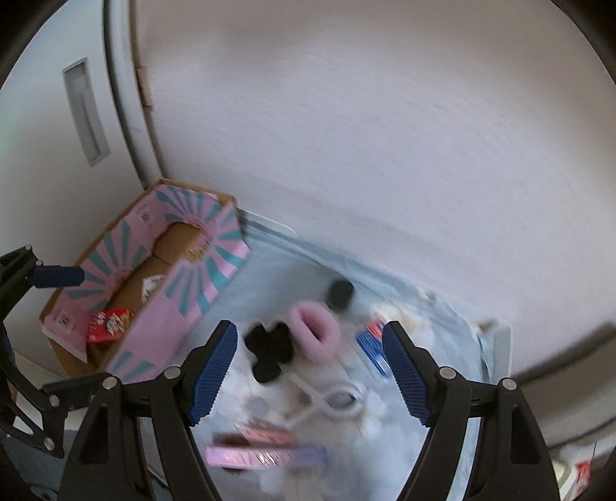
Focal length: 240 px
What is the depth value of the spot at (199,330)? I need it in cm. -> 26.1 centimeters
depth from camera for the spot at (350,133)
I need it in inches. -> 8.5 inches
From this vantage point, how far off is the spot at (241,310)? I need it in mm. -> 280 millimeters
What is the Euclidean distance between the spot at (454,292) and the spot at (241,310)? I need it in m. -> 0.289 meters
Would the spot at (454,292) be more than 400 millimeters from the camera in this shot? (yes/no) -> No
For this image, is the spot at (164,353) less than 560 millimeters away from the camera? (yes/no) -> Yes
